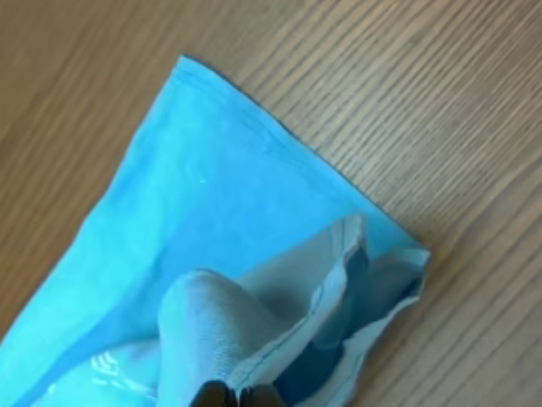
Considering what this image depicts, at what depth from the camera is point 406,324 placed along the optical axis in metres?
0.372

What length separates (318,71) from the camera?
387 millimetres

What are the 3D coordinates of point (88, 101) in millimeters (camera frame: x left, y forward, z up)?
(133, 440, 74)

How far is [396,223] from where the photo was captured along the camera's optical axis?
0.373 meters

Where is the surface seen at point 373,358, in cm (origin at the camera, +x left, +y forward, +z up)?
(-6.1, 37.9, -9.3)

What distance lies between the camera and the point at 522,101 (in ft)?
1.152

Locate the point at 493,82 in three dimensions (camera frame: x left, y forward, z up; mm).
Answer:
(-126, 355, 69)

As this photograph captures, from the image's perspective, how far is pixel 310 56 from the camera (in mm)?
389

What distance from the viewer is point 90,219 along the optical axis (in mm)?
440

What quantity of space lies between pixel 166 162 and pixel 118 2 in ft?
0.398

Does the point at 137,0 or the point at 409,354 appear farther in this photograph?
the point at 137,0

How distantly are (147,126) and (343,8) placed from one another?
0.503 ft

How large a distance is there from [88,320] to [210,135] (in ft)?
0.531

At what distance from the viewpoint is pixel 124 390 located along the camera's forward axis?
1.417 ft

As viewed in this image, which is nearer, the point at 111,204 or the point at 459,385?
the point at 459,385

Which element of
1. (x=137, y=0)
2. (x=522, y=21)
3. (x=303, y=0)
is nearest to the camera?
(x=522, y=21)

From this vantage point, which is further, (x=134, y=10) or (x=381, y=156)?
(x=134, y=10)

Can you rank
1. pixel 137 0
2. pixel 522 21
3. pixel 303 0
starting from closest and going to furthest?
pixel 522 21
pixel 303 0
pixel 137 0

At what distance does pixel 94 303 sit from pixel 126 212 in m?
0.071

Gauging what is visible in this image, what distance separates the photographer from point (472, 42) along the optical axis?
35.9cm

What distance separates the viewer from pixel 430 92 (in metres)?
0.366

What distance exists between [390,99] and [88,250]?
235mm

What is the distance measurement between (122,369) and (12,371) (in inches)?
3.86
